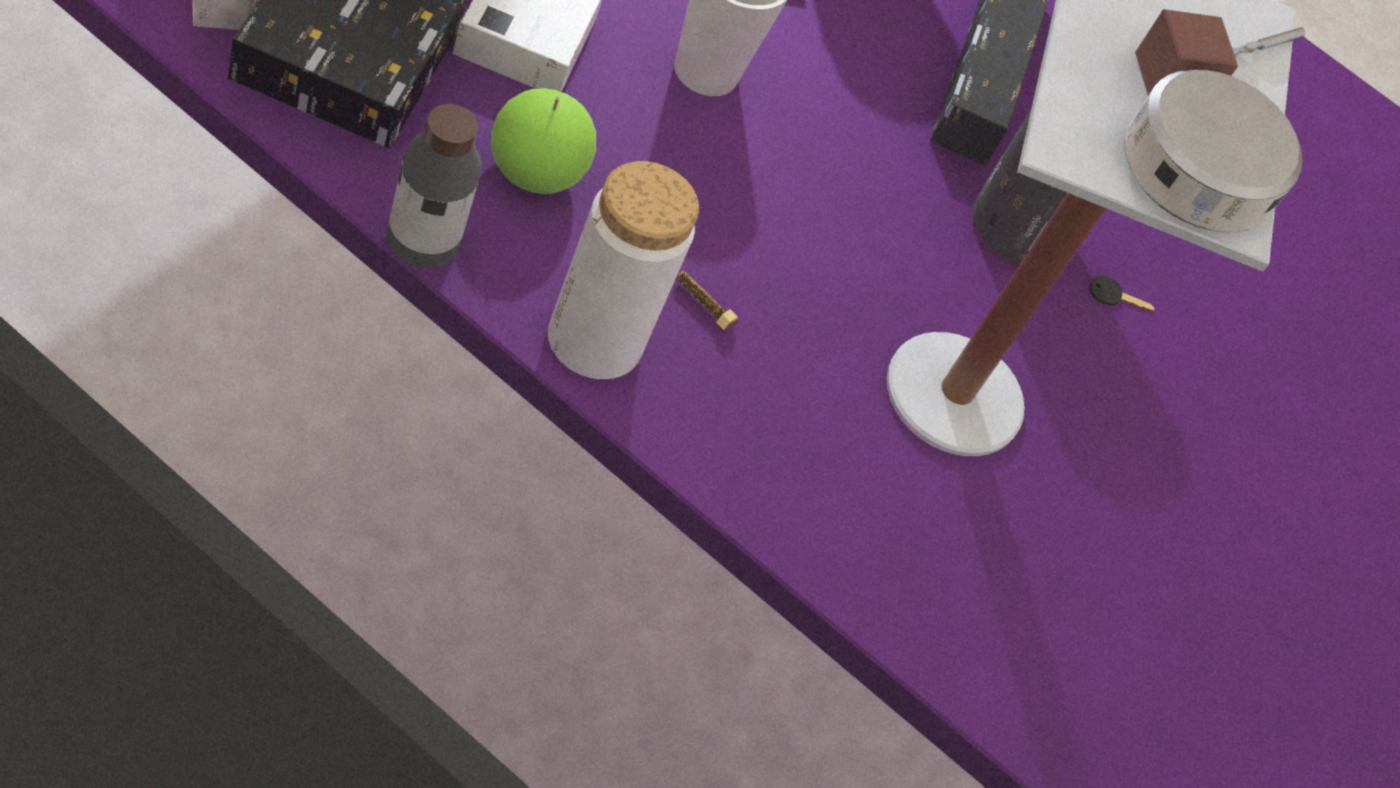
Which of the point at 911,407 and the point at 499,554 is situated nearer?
the point at 911,407

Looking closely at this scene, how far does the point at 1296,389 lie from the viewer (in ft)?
4.525

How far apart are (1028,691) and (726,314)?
303 mm

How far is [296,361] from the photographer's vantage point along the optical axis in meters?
2.009

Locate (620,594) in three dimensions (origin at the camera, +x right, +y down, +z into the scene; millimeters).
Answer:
(-80, 201, 1961)

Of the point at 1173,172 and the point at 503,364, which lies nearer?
the point at 1173,172

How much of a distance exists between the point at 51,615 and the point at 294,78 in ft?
1.264

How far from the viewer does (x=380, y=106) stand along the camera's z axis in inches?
49.03

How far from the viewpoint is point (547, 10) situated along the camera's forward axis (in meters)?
1.338

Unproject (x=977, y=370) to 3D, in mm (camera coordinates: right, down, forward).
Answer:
(176, -15, 1245)

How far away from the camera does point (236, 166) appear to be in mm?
2127

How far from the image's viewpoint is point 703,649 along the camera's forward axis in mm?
1952

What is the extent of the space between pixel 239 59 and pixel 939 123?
1.606 feet

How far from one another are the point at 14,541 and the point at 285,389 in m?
0.965

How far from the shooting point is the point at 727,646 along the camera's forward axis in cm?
196.1

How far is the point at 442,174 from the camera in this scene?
1.161 metres

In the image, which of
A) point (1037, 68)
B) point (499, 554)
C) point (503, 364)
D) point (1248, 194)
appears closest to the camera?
point (1248, 194)
